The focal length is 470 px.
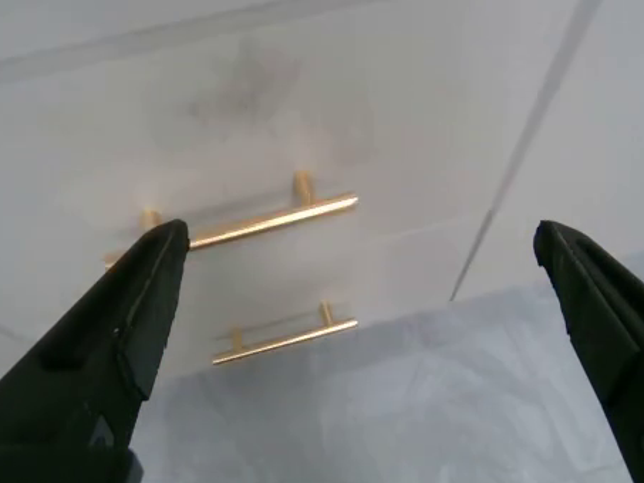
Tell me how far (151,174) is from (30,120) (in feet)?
0.213

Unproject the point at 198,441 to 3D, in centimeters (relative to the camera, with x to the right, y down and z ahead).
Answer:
(-17.6, 28.5, 66.2)

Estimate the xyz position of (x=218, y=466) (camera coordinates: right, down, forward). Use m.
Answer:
(-0.144, 0.314, 0.646)

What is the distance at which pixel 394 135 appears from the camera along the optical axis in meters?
0.304

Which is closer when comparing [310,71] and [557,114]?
[310,71]

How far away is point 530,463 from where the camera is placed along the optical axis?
0.631m

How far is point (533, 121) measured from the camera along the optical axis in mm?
337

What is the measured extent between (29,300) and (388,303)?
376mm

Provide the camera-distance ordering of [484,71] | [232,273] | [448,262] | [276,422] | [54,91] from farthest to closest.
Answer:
[276,422] → [448,262] → [232,273] → [484,71] → [54,91]

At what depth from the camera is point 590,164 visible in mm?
415

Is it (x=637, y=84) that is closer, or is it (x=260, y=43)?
(x=260, y=43)

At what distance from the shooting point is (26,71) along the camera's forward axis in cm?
19.9

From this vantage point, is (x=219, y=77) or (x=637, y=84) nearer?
(x=219, y=77)

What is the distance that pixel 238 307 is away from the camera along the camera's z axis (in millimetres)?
441

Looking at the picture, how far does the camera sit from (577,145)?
0.382 metres

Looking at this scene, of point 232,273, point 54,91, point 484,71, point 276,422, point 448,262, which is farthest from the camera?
point 276,422

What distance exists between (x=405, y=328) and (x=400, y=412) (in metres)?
0.127

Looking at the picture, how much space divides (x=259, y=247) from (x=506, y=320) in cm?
50.2

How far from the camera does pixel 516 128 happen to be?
0.337 metres

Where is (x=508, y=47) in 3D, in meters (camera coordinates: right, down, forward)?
(0.109, -0.114, 0.270)

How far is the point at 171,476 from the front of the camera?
644mm

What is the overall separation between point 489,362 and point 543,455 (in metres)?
0.140

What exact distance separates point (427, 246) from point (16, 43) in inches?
14.21
